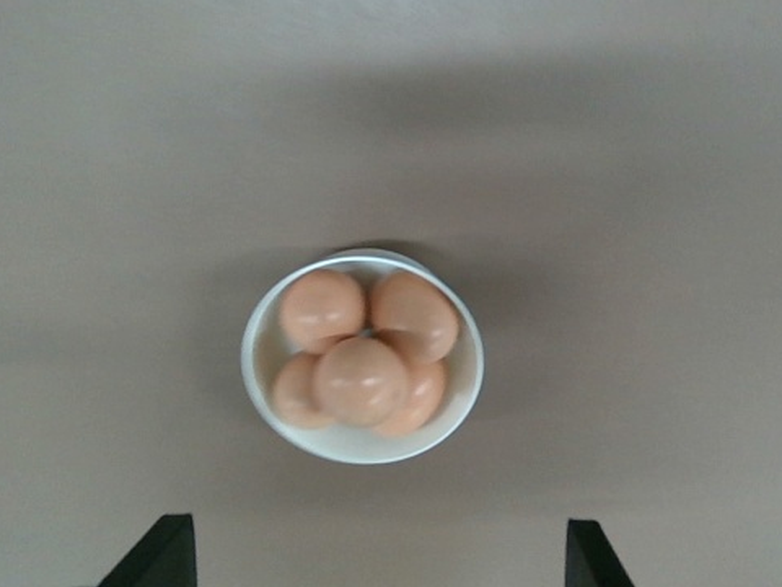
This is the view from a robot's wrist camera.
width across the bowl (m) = 0.121
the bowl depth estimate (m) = 0.346
